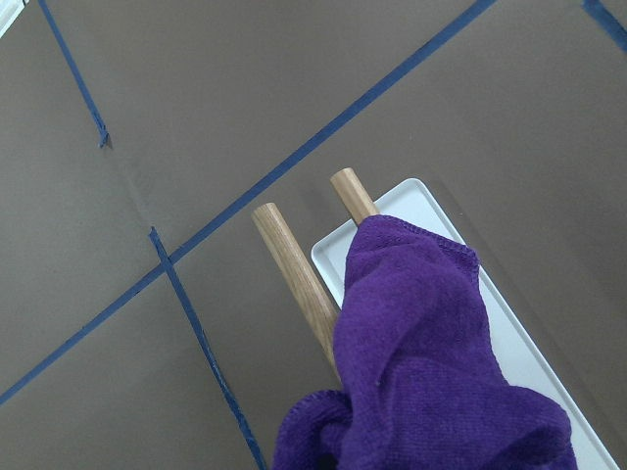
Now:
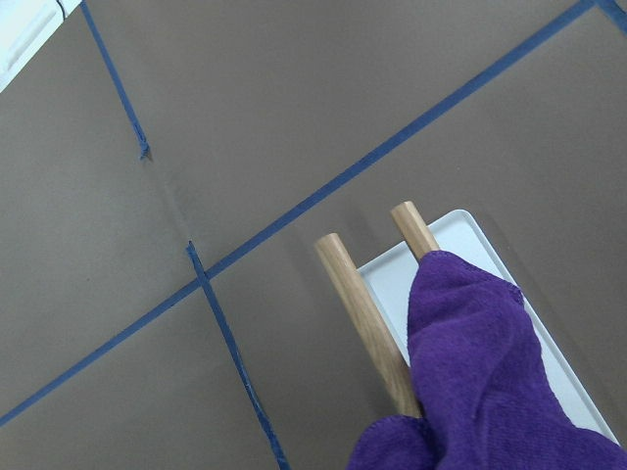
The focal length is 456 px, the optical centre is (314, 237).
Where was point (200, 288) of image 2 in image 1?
[164, 273]
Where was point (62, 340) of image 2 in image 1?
[32, 334]
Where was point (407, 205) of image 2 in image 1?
[345, 171]
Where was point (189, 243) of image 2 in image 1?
[152, 229]
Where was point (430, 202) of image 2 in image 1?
[384, 172]
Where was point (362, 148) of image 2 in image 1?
[316, 123]
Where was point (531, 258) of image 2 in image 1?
[483, 224]
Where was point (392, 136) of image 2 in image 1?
[345, 109]
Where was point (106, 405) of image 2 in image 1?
[78, 396]
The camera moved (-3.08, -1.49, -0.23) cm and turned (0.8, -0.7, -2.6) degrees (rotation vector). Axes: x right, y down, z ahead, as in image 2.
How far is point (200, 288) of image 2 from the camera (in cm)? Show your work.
Same point in image 1: (164, 273)
Lens distortion: small
With the camera's turn undone = (164, 273) rotated by (-0.8, 0.7, 2.6) degrees = (168, 273)
Parallax in x = 168 - 200 = -32 px
Pixels from centre = 168 - 314 = -146 px
Depth = (focal length * move right - pixels from centre * move ahead) / parallax = (456 * (-3.08) - (-146) * (-0.23)) / (-32) = (-1404.48 - 33.58) / (-32) = -1438.06 / (-32) = 44.9 cm
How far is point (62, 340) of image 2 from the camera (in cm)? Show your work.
Same point in image 1: (32, 334)
Lens distortion: small
With the camera's turn undone = (32, 334) rotated by (-0.8, 0.7, 2.6) degrees = (35, 327)
Parallax in x = 35 - 62 = -27 px
Pixels from centre = 35 - 314 = -279 px
Depth = (focal length * move right - pixels from centre * move ahead) / parallax = (456 * (-3.08) - (-279) * (-0.23)) / (-27) = (-1404.48 - 64.17) / (-27) = -1468.65 / (-27) = 54.4 cm
